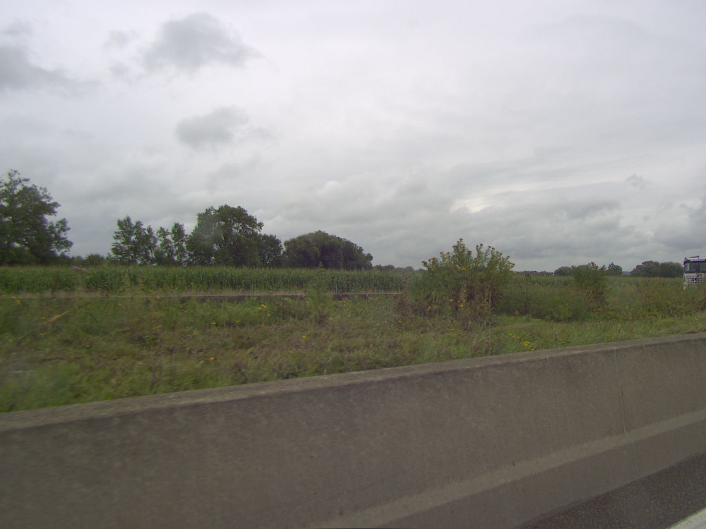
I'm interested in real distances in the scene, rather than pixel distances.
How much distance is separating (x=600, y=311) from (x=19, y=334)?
6.83 m

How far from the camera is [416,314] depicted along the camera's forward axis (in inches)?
216

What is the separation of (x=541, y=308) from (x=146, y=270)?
32.6 m

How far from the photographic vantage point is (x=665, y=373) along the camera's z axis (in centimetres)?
357

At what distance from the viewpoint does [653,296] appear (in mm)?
7149

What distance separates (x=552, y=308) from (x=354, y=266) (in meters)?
38.2

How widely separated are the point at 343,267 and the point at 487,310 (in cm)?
3740

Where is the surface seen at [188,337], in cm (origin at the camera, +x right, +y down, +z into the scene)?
(-142, 61, 380)

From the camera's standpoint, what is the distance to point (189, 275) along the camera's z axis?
3378 centimetres

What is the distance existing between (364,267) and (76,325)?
37975 mm

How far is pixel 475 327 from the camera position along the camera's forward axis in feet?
15.4

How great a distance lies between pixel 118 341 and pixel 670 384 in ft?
14.7

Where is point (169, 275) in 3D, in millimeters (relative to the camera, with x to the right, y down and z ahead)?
(-13731, 771, 32949)

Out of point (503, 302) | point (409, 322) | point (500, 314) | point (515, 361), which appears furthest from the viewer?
point (503, 302)

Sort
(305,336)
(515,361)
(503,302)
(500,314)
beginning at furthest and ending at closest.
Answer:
(503,302) > (500,314) > (305,336) > (515,361)

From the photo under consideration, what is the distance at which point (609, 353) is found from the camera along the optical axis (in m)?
3.27

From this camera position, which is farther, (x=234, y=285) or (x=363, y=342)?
(x=234, y=285)

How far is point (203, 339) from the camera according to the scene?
3.70m

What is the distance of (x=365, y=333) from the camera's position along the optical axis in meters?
4.10

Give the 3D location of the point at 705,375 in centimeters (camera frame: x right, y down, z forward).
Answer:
(325, 98, 392)

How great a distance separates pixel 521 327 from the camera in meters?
4.58

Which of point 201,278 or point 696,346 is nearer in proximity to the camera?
point 696,346

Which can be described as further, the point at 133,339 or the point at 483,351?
the point at 133,339
